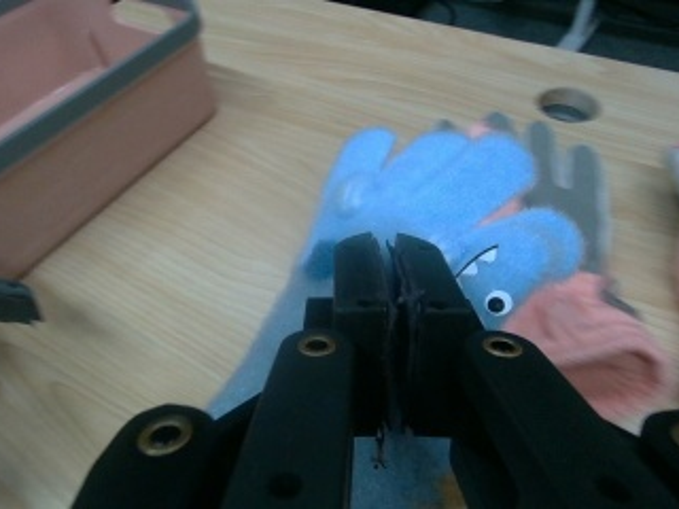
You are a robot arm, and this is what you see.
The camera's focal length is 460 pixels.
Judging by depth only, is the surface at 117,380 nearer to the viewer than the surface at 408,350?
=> no
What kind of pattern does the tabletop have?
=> A light wood grain
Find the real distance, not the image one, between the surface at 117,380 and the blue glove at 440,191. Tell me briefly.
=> roughly 23 centimeters
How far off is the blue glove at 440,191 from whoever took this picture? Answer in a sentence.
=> Its depth is about 12 centimeters.
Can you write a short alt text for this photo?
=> A black robot gripper hovers over knitted gloves on a wooden table, beside an open bin.
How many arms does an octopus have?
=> An octopus has eight arms.
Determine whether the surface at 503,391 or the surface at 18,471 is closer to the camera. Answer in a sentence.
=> The nearer one is the surface at 503,391.
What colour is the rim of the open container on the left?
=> The rim of the container is grey.
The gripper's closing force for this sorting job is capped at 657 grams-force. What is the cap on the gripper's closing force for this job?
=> The closing force is capped at 657 grams-force.
